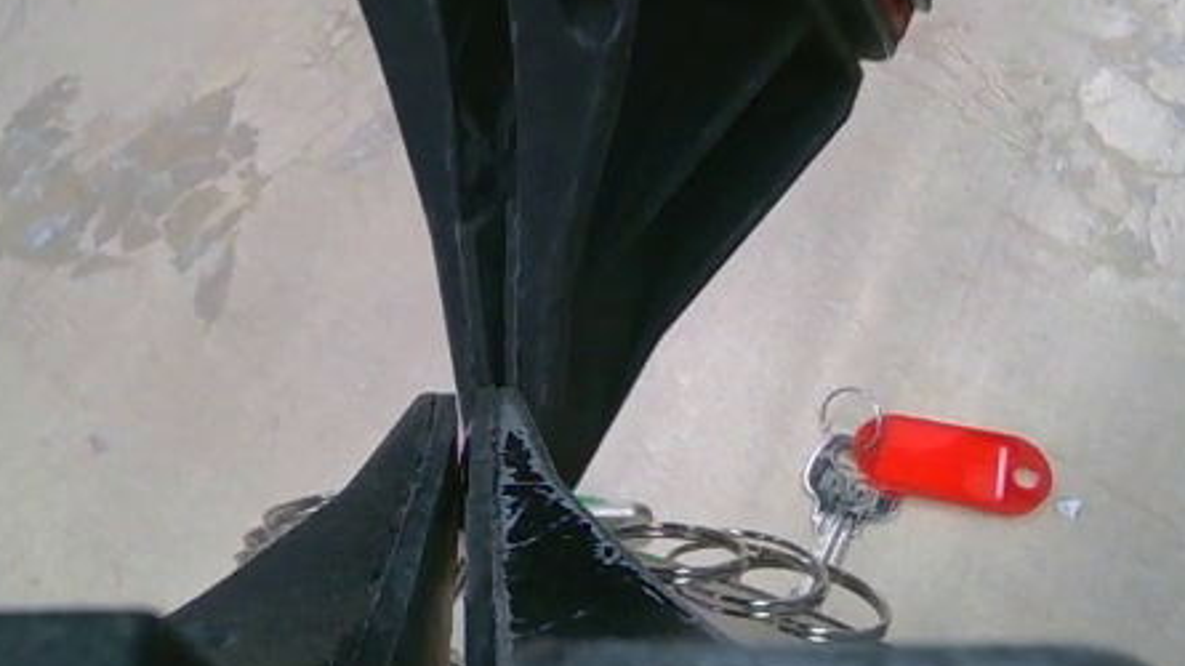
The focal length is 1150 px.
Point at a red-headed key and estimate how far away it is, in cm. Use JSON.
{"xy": [925, 459], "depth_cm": 29.6}
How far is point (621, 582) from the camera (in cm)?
8.4
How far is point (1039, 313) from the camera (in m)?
0.318
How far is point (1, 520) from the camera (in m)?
0.363
